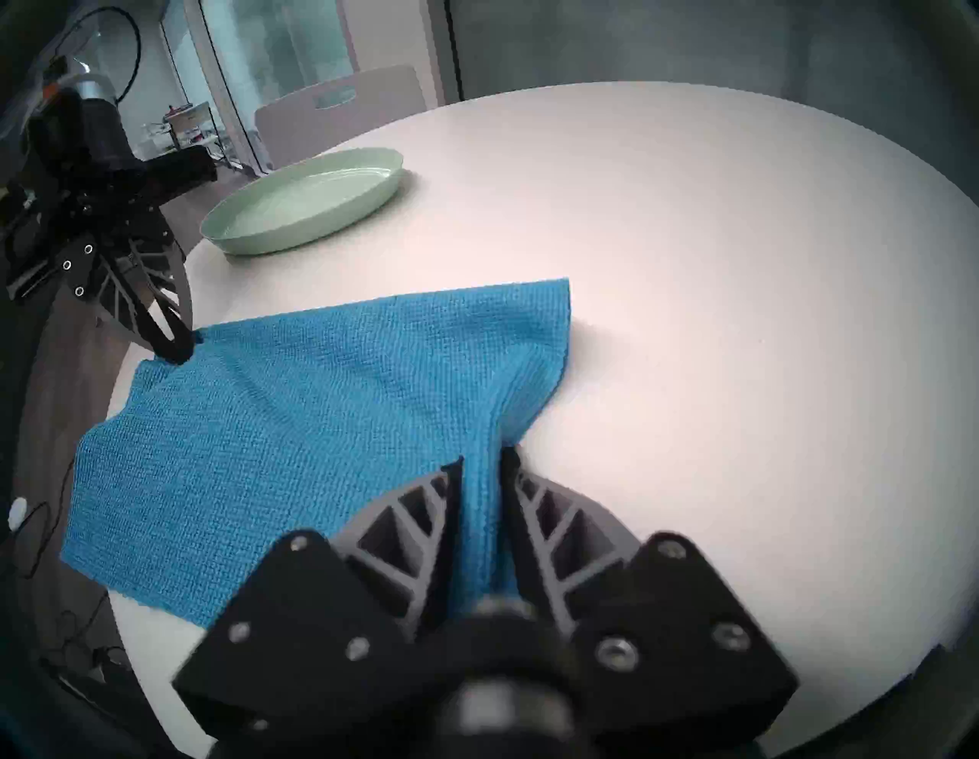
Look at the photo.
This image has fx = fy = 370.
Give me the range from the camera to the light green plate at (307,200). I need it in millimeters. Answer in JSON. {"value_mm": 330}
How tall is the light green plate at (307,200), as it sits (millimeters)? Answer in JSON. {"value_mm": 21}
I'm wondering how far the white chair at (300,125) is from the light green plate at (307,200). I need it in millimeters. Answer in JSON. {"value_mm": 695}
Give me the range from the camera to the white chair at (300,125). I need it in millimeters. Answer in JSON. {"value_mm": 804}
